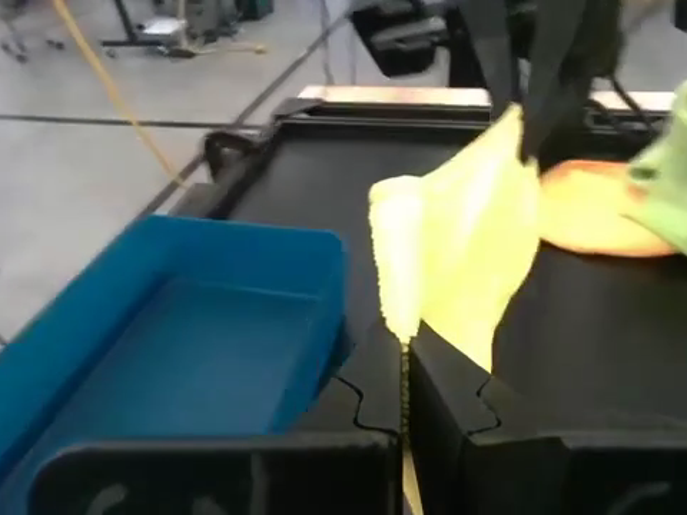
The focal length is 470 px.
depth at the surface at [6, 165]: 266.6 cm
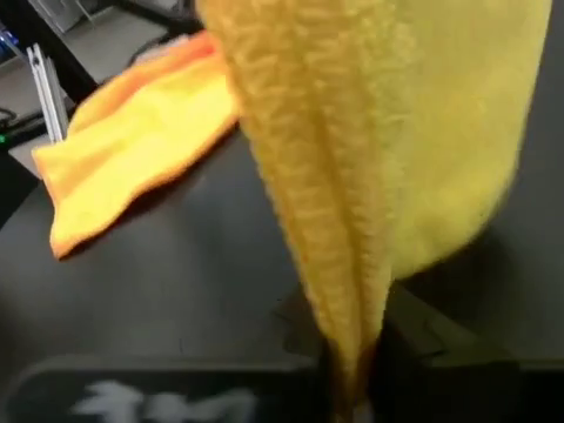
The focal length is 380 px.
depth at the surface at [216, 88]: 40.1 cm
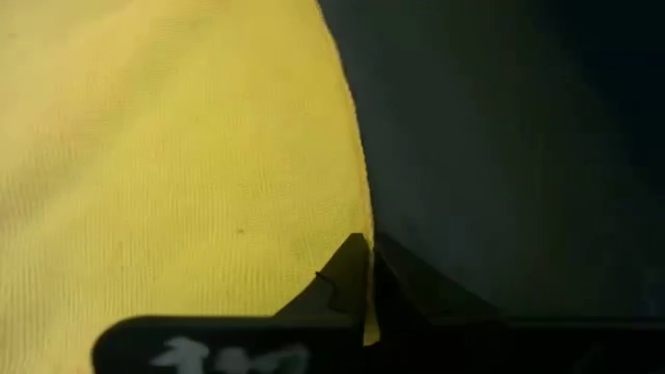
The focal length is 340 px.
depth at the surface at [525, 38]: 14.3 cm
